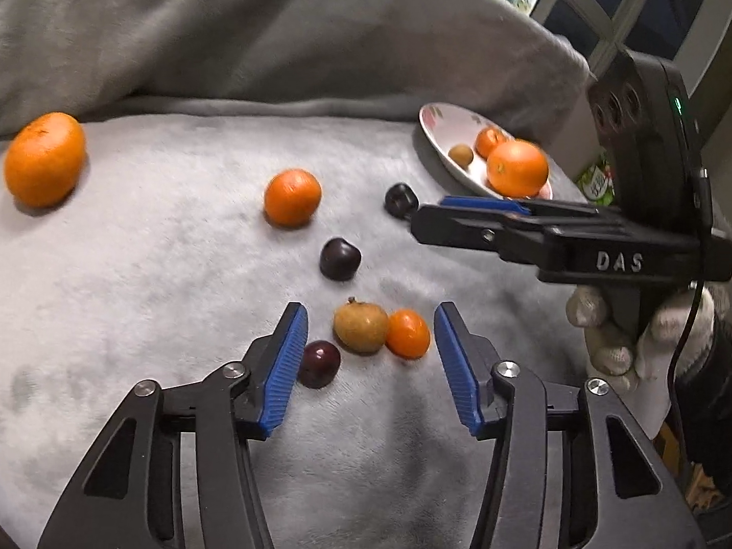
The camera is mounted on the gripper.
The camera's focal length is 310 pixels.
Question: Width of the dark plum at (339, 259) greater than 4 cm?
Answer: no

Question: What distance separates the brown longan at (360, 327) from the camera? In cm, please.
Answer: approximately 14.9 cm

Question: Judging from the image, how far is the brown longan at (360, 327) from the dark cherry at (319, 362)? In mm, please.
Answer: approximately 28 mm

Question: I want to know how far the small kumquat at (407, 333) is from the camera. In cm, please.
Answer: approximately 16.1 cm

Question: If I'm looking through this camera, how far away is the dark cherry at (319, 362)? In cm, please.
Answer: approximately 13.4 cm

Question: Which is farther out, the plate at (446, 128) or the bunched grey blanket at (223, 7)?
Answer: the plate

